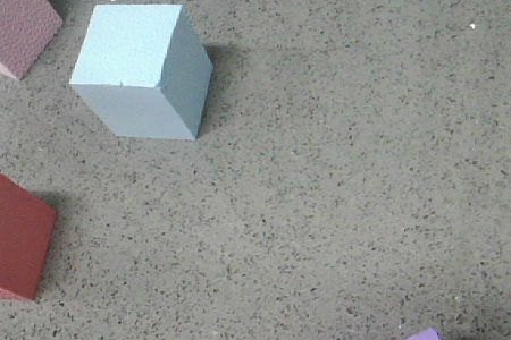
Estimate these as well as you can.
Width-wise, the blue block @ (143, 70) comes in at 3.5 inches.
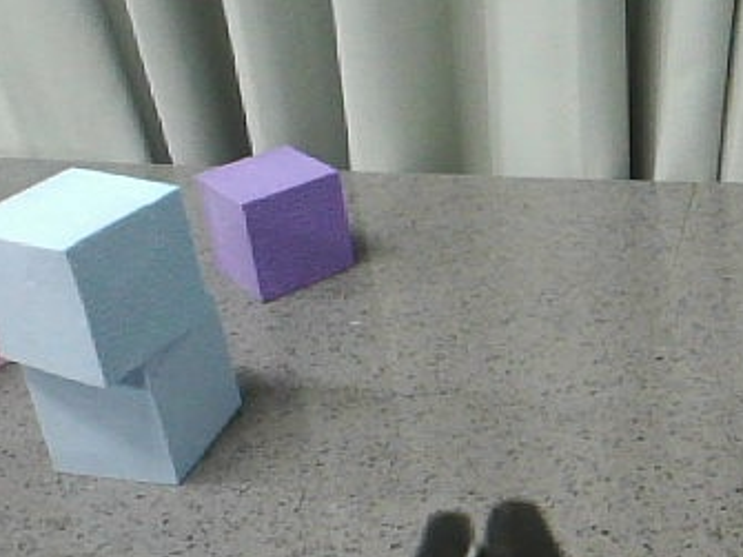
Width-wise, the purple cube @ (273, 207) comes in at 3.0 inches.
